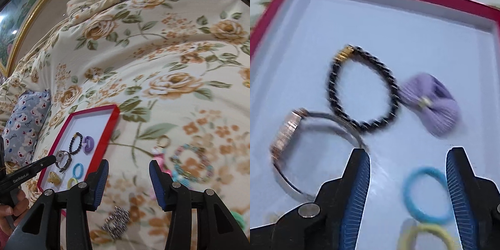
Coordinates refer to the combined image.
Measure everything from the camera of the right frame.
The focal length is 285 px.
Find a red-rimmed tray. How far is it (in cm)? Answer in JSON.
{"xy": [472, 49], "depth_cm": 26.4}
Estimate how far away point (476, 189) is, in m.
0.088
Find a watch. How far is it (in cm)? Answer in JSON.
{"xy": [306, 150], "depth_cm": 18.0}
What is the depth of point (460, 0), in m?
0.266
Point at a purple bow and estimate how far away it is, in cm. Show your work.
Pixel: (434, 103)
Edge pixels: (408, 77), (455, 128)
Size in the image = √((455 − 408)² + (128 − 77)²) = 69 px
True size ≈ 5.3 cm
Depth = focal length × true size / size in the image = 285 × 5.3 / 69 = 21.9 cm
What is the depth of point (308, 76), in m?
0.212
